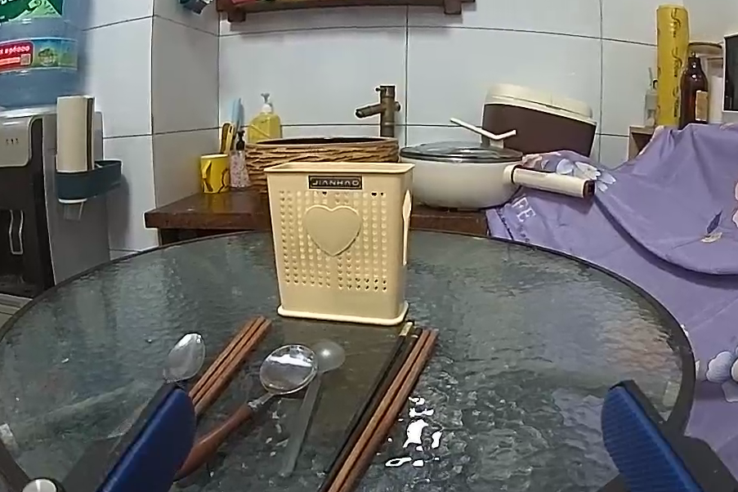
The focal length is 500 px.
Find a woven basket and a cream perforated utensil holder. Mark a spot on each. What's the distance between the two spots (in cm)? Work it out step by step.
Woven basket: at (334, 148), depth ≈ 108.4 cm
Cream perforated utensil holder: at (338, 215), depth ≈ 48.5 cm
Offset in the image plane ≈ 19.2 cm
Depth offset = 108.4 − 48.5 = 59.9 cm
Straight-line distance = √(offset in the image plane² + depth offset²) = √(19.2² + 59.9²) = 62.9 cm
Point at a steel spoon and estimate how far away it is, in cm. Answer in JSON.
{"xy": [329, 351], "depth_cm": 41.8}
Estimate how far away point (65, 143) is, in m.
0.915
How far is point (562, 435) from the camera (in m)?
0.319
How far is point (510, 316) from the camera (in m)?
0.527
